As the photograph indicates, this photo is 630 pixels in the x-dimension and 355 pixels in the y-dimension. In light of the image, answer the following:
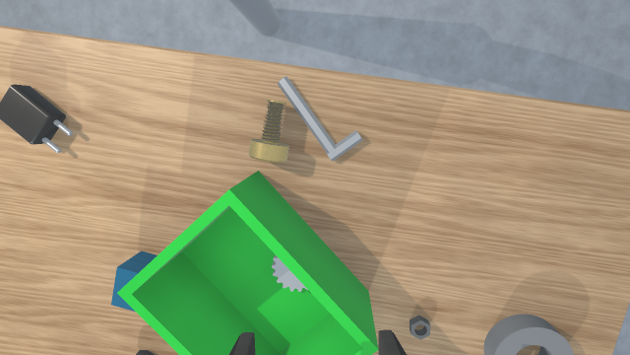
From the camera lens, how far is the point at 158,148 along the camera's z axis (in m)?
0.29

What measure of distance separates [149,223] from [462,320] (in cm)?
28.9

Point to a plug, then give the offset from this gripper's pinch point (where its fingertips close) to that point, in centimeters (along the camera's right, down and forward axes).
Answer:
(31, 115), offset (-22.9, -13.4, 10.8)

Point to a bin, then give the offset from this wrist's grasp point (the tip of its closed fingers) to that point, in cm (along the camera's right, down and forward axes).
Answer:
[245, 286], offset (-6.3, 1.2, 13.8)

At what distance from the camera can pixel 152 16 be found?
119.2 cm

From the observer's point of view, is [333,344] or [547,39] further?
[547,39]

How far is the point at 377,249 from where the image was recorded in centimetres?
29.3

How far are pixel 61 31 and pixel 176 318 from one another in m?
1.41

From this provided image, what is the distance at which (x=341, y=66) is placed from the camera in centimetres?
117.6

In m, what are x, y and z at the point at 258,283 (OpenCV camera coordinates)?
(-0.050, 0.094, 0.303)

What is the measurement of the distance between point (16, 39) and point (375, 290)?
0.37 m

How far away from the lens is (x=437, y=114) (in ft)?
0.89

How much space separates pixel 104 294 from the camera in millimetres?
319

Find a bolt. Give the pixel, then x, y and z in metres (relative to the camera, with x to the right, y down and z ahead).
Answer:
(271, 137), at (-0.034, -0.031, 0.263)

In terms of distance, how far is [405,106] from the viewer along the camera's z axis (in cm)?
27.1

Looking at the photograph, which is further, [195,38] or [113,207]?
[195,38]

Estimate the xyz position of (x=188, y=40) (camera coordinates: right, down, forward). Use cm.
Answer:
(-44.4, -47.9, 119.7)

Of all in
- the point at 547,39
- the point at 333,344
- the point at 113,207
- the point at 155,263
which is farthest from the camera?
the point at 547,39

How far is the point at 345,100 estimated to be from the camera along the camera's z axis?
0.27 meters

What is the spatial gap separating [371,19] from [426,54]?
220 millimetres

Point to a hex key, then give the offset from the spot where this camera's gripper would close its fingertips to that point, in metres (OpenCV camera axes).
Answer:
(315,124), offset (-0.001, -0.127, 0.103)

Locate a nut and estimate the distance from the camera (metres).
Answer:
(422, 331), 0.299 metres
